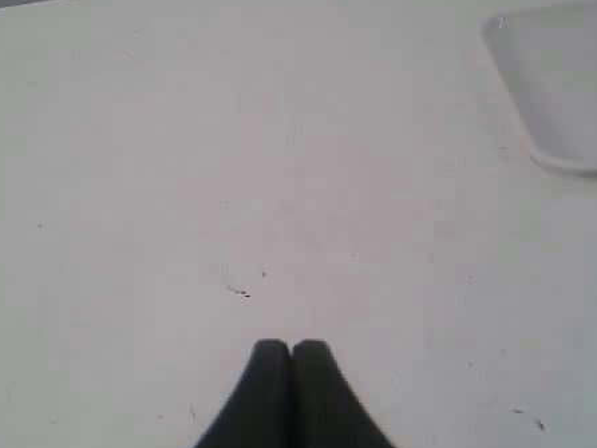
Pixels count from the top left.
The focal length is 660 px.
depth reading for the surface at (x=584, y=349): 28.3 cm
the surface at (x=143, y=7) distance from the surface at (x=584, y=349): 52.1 cm
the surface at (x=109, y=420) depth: 28.8 cm
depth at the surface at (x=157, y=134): 46.0 cm
